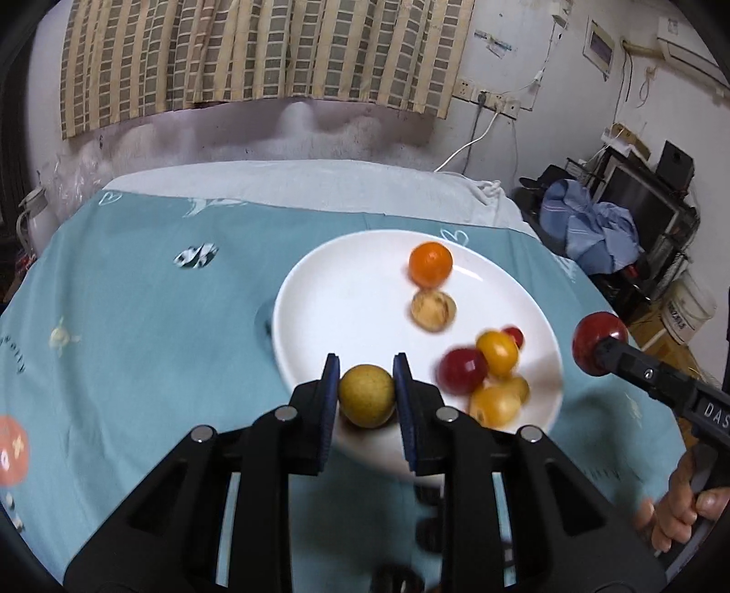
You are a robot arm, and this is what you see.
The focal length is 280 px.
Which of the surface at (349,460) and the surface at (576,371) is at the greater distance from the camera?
In terms of distance to the camera, between the surface at (349,460) and the surface at (576,371) the larger belongs to the surface at (576,371).
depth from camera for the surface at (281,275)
From where the picture was taken, the surface at (281,275) is about 271 millimeters away.
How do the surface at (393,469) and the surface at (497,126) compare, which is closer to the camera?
Looking at the surface at (393,469) and the surface at (497,126), what sits nearer the lens is the surface at (393,469).
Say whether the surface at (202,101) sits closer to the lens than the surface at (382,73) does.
Yes
